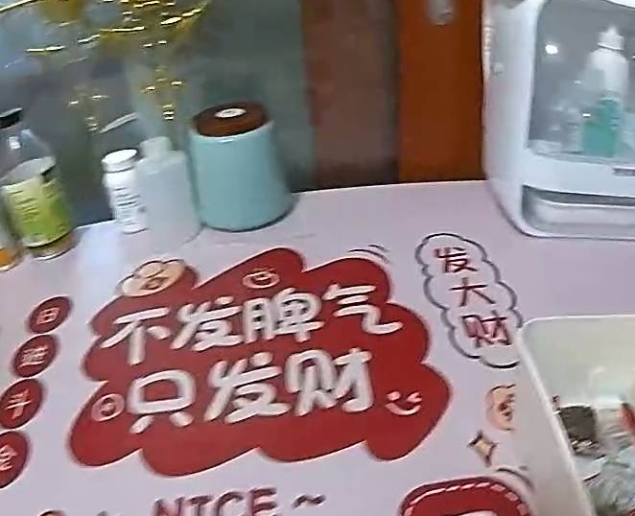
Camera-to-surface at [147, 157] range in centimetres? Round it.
66 cm
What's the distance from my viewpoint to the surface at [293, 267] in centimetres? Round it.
64 cm
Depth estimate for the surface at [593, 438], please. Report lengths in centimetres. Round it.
39 cm
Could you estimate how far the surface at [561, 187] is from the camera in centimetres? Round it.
61 cm
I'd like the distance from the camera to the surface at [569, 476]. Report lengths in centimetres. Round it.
30 cm
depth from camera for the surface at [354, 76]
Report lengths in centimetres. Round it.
77 cm
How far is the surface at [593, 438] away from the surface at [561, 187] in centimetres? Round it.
31 cm
